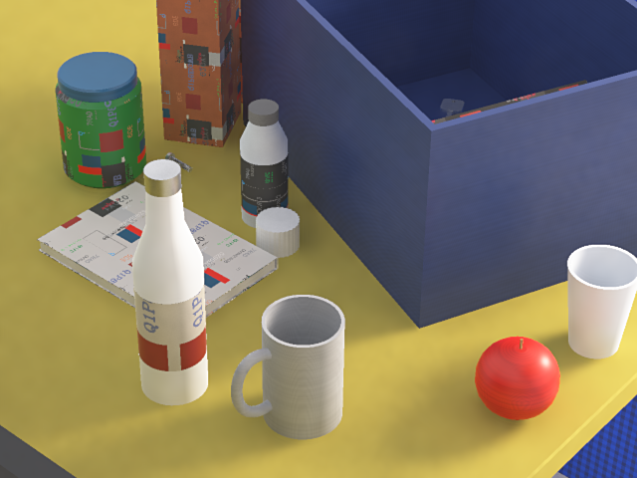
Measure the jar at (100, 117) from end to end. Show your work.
Real size ≈ 14.3 cm
Opposite edges: (96, 51), (105, 188)
Size in pixels = sqrt((105 - 96)^2 + (188 - 51)^2) = 137 px
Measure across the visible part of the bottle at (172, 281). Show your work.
Real size ≈ 5.9 cm
Opposite edges: (133, 284), (203, 280)
Size in pixels = sqrt((203 - 133)^2 + (284 - 280)^2) = 70 px
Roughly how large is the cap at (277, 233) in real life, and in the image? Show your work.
Real size ≈ 5.1 cm
Opposite edges: (277, 207), (277, 256)
Size in pixels = 256 - 207 = 49 px
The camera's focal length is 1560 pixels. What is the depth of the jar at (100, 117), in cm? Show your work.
Distance = focal length * real size / size in pixels = 1560 * 14.3 / 137 = 162.8 cm
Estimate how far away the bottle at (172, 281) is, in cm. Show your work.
Distance = focal length * real size / size in pixels = 1560 * 5.9 / 70 = 131.5 cm
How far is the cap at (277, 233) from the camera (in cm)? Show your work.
Distance = focal length * real size / size in pixels = 1560 * 5.1 / 49 = 162.4 cm
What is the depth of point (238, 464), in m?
1.32
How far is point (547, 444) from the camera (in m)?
1.35
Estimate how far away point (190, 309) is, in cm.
132.6
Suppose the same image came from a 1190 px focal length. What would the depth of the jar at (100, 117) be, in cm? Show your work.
Distance = focal length * real size / size in pixels = 1190 * 14.3 / 137 = 124.2 cm
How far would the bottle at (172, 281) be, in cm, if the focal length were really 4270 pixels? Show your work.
Distance = focal length * real size / size in pixels = 4270 * 5.9 / 70 = 359.9 cm
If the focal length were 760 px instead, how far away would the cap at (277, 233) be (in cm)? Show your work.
Distance = focal length * real size / size in pixels = 760 * 5.1 / 49 = 79.1 cm
